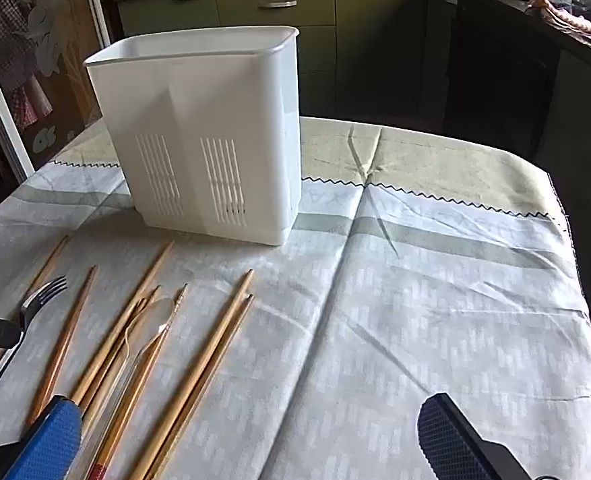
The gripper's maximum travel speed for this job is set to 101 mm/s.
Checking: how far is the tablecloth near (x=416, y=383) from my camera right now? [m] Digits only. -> 0.235
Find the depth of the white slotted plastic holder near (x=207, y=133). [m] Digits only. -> 0.264
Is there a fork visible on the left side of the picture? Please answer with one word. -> Yes
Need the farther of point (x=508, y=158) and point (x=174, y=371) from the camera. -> point (x=508, y=158)
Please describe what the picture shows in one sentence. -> A white plastic container with slotted sides stands on a cloth-covered table, with several chopsticks and some cutlery lying in front of it and gripper fingers visible at the lower edge.
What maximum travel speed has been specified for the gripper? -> 101 mm/s
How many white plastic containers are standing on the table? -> There is one white plastic container on the table.
